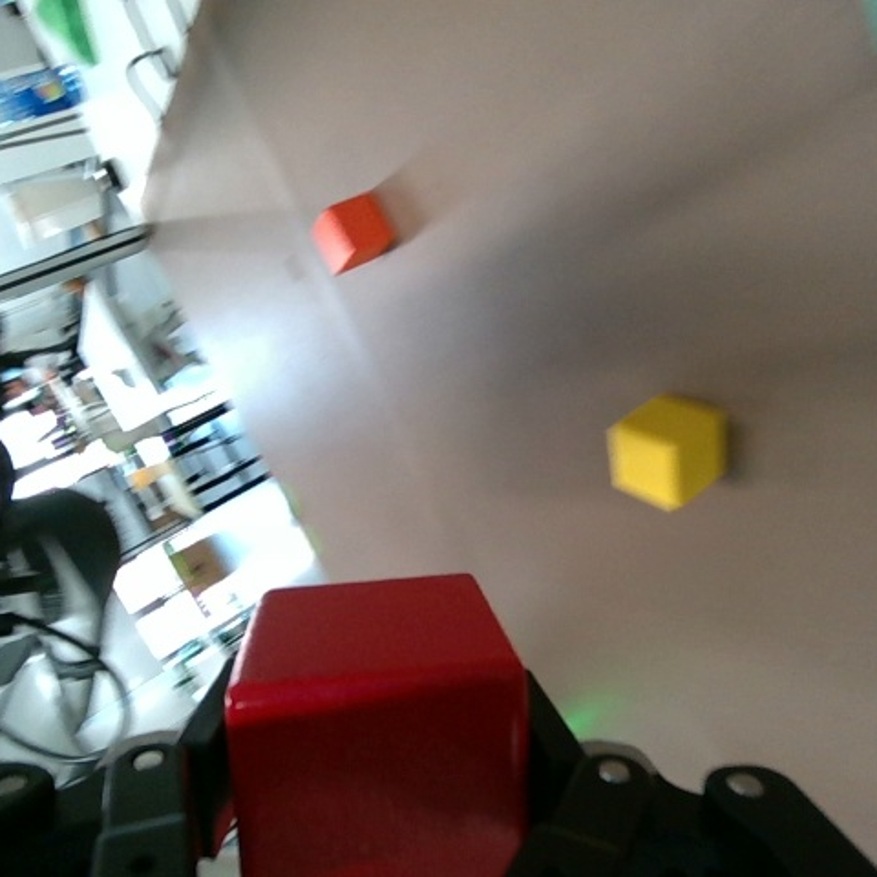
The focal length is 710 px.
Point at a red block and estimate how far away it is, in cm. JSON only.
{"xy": [380, 695], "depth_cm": 12.1}
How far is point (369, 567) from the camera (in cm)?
123.6
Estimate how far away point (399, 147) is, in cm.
58.0
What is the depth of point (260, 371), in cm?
121.5
